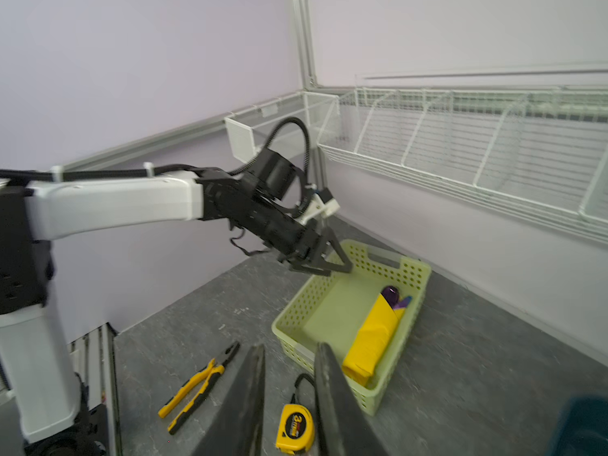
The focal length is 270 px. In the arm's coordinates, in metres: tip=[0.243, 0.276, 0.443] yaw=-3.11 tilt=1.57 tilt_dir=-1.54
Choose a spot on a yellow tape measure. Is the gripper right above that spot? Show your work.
Yellow tape measure: at (295, 426)
Going straight down, the gripper lands: below the picture
Gap right in the picture ~ -0.052 m
Gap up in the picture ~ 0.174 m
Picture right, in the arm's axes = (cos(yaw), sin(yaw)) = (cos(-3.11), sin(-3.11)) = (-1.000, -0.032)
Picture up, in the arm's axes = (-sin(yaw), cos(yaw)) = (0.032, -1.000)
Move = gap right * picture right + gap up * picture up = -0.052 * (-1.000, -0.032) + 0.174 * (0.032, -1.000) = (0.058, -0.172) m
Target = tip + move = (0.243, 0.276) + (0.058, -0.172) = (0.301, 0.104) m
Distance to move = sqrt(0.058**2 + (-0.172)**2) = 0.182 m
Lined up (within 0.02 m)? 0.182 >= 0.02, so no
